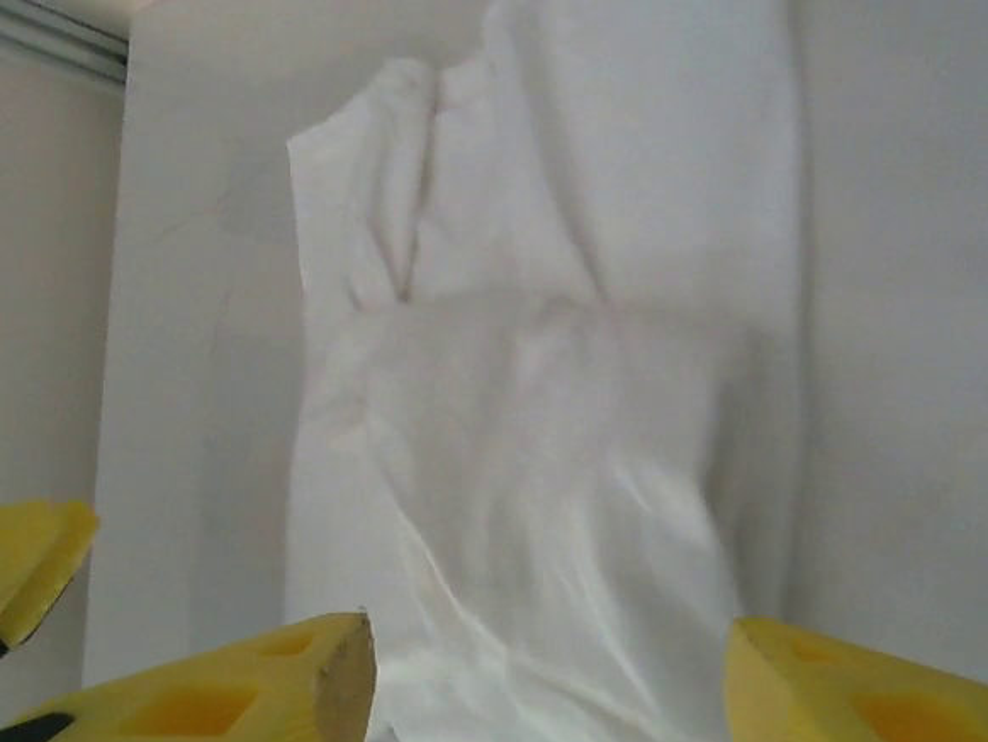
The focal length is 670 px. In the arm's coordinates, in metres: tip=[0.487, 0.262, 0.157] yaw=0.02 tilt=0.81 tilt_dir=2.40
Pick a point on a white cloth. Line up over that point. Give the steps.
White cloth: at (518, 174)
Spot straight below the gripper: (821, 538)
Offset right in the image ~ -0.118 m
Offset up in the image ~ 0.142 m
Image right, in the arm's axes = (cos(yaw), sin(yaw)) = (cos(0.02), sin(0.02)) = (1.000, 0.020)
Image up, in the arm's axes = (-sin(yaw), cos(yaw)) = (-0.020, 1.000)
Move = offset right * image right + offset up * image up = -0.118 * (1.000, 0.020) + 0.142 * (-0.020, 1.000) = (-0.121, 0.140) m
Target = tip + move = (0.487, 0.262) + (-0.121, 0.140) = (0.366, 0.402) m
Distance to move = sqrt((-0.121)**2 + 0.140**2) = 0.185 m
Lined up already (within 0.02 m)? 0.185 >= 0.02, so no
